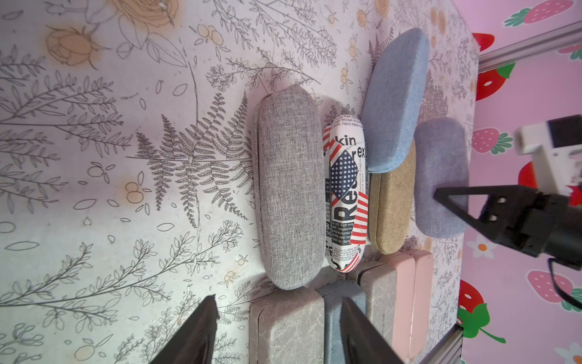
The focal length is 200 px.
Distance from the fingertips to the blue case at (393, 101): 22.5 cm.
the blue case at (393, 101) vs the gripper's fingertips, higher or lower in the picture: Higher.
